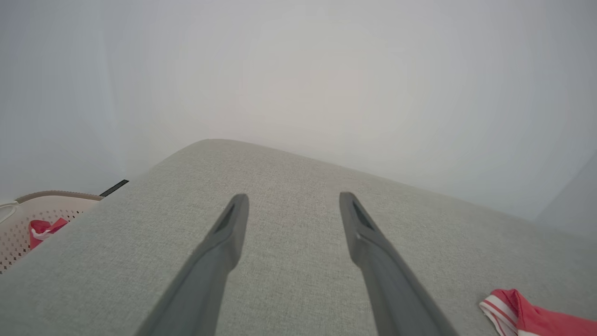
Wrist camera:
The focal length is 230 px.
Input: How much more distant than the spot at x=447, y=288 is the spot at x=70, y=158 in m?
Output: 0.397
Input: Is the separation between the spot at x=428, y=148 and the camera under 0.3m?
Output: No
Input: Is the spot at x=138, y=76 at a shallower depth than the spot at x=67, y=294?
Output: No
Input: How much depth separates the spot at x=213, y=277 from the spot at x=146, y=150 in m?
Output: 0.689
